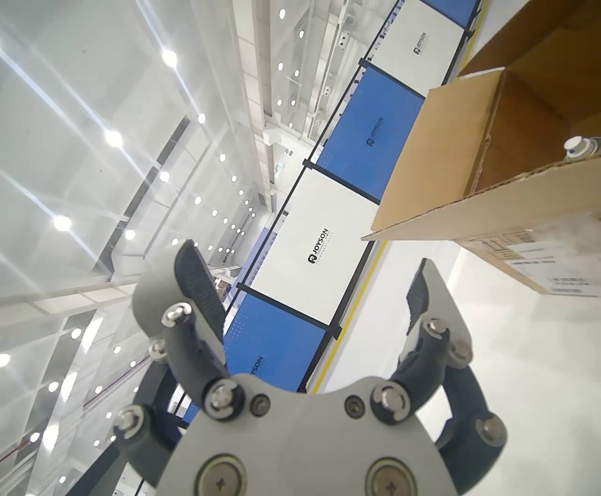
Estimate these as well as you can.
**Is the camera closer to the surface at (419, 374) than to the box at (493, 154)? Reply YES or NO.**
YES

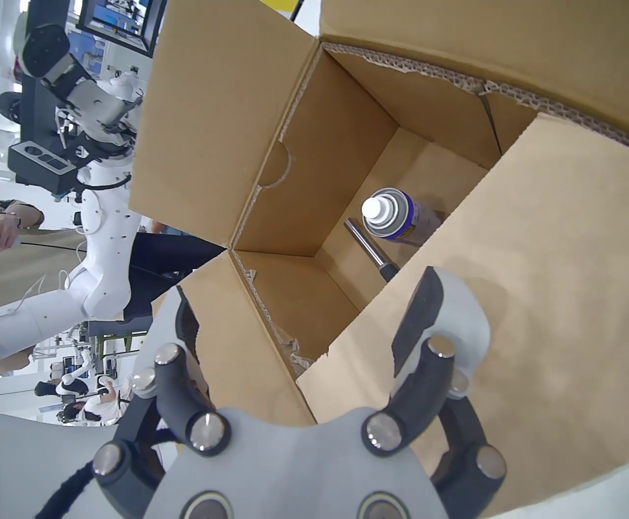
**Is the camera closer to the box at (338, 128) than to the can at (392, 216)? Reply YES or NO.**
NO

